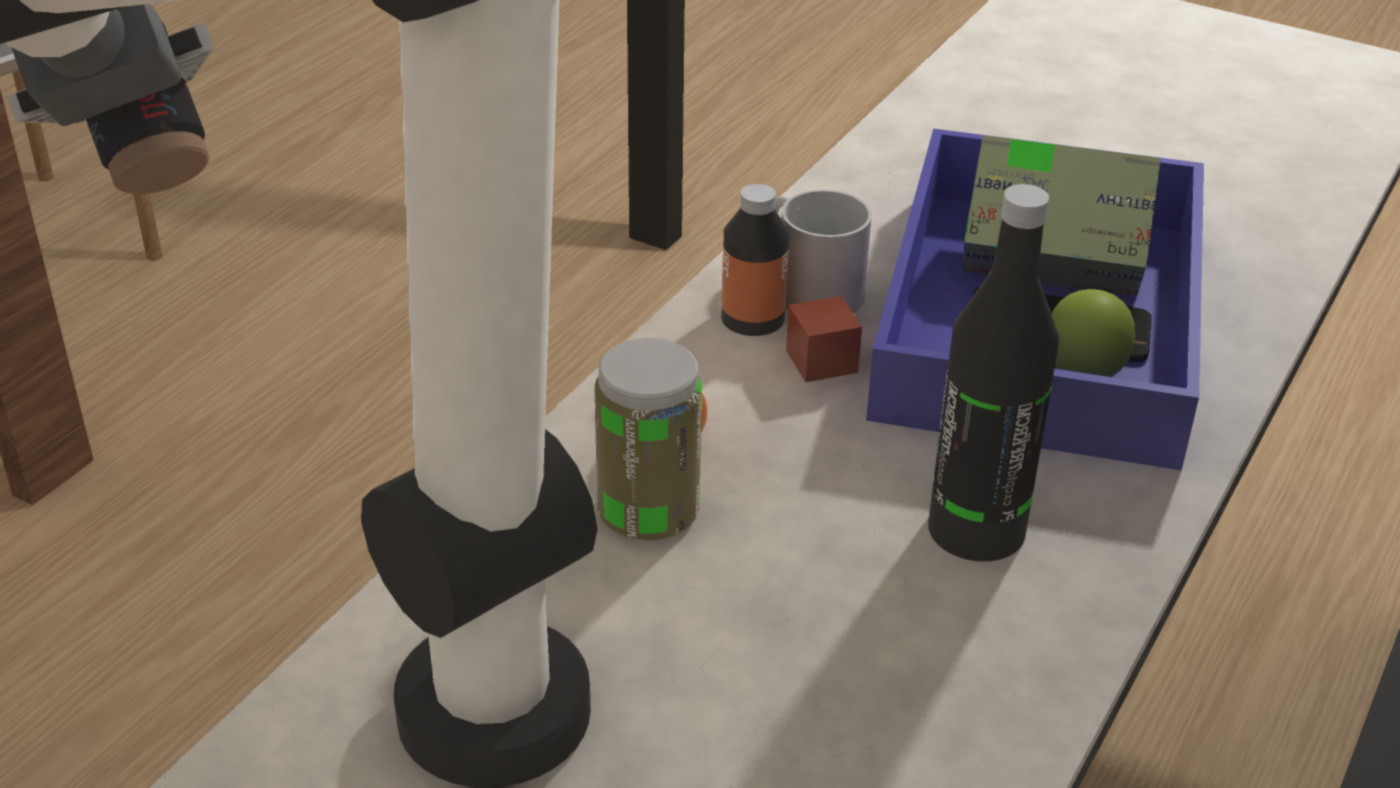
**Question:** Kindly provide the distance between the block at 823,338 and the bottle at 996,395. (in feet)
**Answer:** 0.9 ft

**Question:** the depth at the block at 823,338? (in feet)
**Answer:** 4.9 ft

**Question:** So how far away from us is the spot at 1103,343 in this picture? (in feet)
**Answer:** 4.8 ft

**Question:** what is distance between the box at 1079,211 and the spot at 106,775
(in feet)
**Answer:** 4.6 ft

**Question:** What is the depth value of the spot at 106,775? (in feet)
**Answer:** 7.2 ft

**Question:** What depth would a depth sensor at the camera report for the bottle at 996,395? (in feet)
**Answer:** 4.1 ft

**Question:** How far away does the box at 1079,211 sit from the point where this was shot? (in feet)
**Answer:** 5.2 ft

